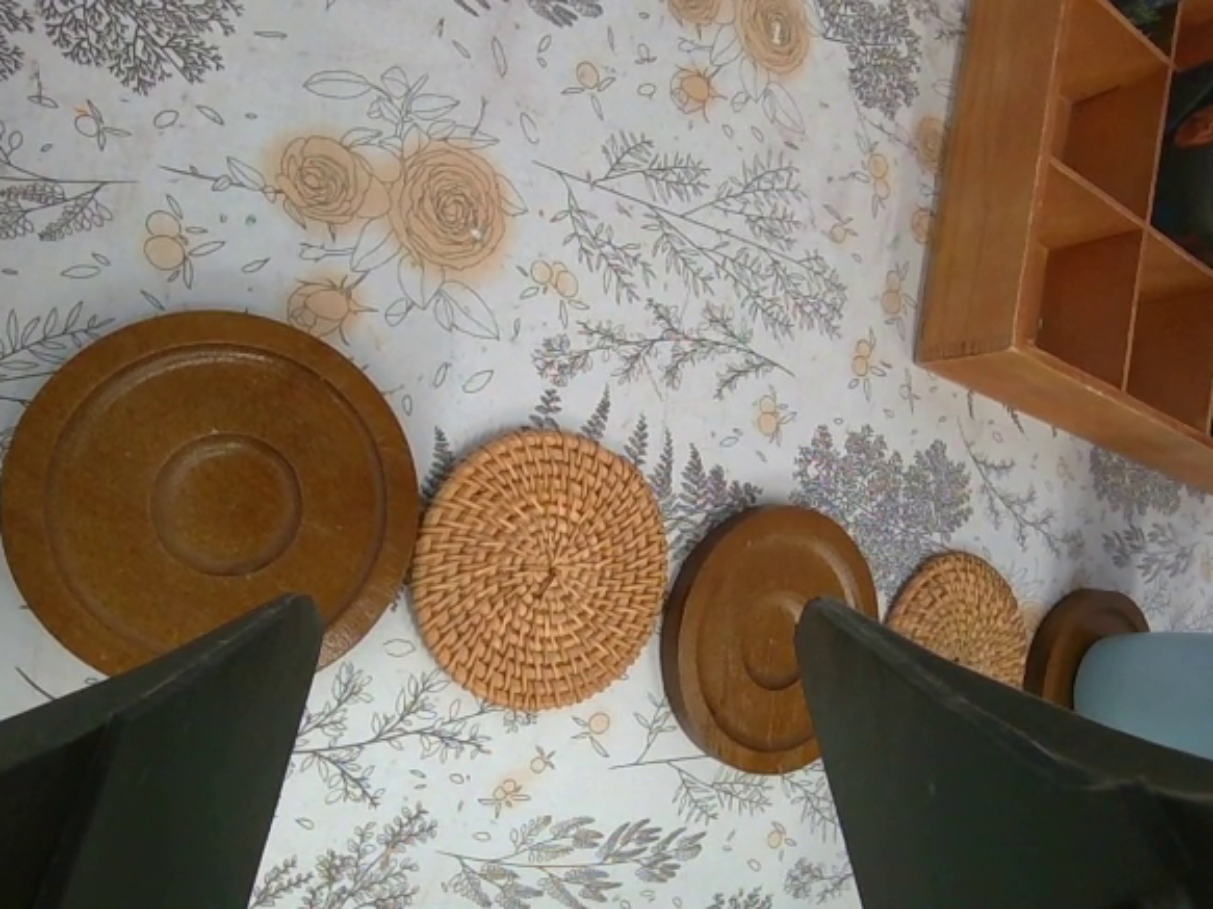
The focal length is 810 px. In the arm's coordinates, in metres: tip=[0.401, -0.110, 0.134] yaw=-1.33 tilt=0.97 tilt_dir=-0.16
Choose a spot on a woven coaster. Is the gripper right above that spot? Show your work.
Woven coaster: pixel (539, 566)
Going straight down, the gripper lands at: (378, 567)
Gap right in the picture ≈ 0.057 m
Gap up in the picture ≈ -0.002 m
Picture right, in the arm's axes = (cos(yaw), sin(yaw)) = (cos(-1.33), sin(-1.33)) = (0.238, -0.971)
Picture up, in the arm's axes = (-sin(yaw), cos(yaw)) = (0.971, 0.238)
Move = gap right * picture right + gap up * picture up = 0.057 * (0.238, -0.971) + (-0.002) * (0.971, 0.238) = (0.012, -0.056) m
Goal = tip + move = (0.401, -0.110) + (0.012, -0.056) = (0.413, -0.166) m
Length of the move = sqrt(0.012^2 + (-0.056)^2) = 0.057 m
Lined up (within 0.02 m)? 0.057 >= 0.02, so no
